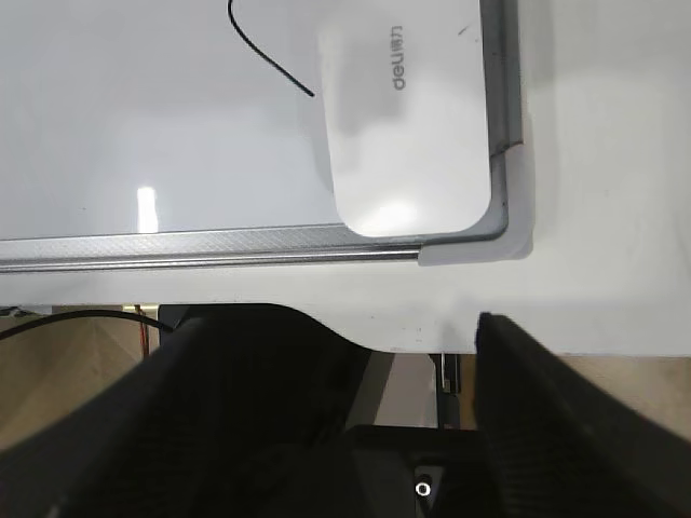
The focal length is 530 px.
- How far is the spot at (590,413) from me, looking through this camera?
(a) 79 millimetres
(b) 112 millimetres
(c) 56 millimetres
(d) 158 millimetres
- a
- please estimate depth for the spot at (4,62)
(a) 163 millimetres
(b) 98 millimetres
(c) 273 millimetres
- c
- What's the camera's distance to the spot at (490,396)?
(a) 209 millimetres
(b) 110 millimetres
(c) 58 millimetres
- b
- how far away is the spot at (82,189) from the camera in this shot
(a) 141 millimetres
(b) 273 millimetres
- b
